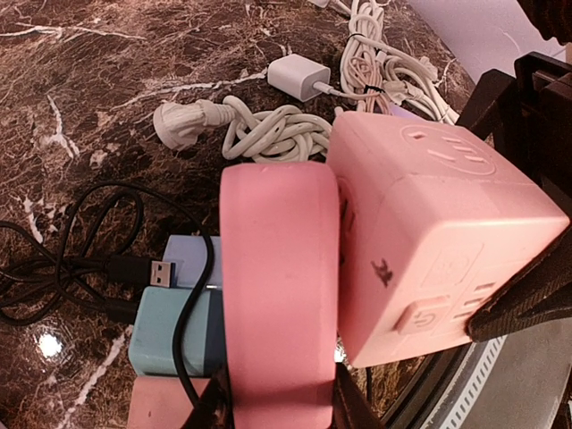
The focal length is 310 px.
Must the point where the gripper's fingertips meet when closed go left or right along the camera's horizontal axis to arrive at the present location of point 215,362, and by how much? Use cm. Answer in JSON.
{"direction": "left", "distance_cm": 2.8}

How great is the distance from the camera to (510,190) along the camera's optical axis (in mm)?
62

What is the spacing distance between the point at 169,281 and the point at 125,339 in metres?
0.09

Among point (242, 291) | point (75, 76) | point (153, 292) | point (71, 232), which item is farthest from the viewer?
point (75, 76)

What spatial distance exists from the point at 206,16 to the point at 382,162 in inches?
12.05

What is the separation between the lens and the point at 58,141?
0.19 meters

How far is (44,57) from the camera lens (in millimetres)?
200

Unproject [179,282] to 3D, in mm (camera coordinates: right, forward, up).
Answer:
(-49, 144, -33)

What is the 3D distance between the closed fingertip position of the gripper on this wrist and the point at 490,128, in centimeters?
12.4

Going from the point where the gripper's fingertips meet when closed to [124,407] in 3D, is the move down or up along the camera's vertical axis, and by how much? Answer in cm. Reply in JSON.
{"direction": "down", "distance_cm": 8.0}

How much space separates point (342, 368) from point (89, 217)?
194 mm

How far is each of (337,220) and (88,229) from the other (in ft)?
0.62

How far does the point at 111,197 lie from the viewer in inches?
7.95

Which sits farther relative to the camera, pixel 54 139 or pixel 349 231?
pixel 54 139

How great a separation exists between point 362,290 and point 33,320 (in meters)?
0.22

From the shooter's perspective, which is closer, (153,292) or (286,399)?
(286,399)

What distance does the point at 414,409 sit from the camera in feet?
0.81

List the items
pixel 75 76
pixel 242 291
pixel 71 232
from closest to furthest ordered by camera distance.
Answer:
1. pixel 242 291
2. pixel 71 232
3. pixel 75 76

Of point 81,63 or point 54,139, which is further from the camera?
point 81,63

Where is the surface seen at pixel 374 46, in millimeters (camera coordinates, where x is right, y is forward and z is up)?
(105, 291, 186)

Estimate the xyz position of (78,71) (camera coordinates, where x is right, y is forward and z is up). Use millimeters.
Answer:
(-177, 211, 127)

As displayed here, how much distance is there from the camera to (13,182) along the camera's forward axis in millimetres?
173

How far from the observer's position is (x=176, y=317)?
12.2 centimetres

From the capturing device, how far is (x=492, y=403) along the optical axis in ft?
0.96

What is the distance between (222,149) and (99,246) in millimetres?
119

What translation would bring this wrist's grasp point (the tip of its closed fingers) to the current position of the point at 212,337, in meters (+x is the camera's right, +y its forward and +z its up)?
(-0.030, 0.028, 0.003)

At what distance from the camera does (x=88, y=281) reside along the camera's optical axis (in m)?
0.18
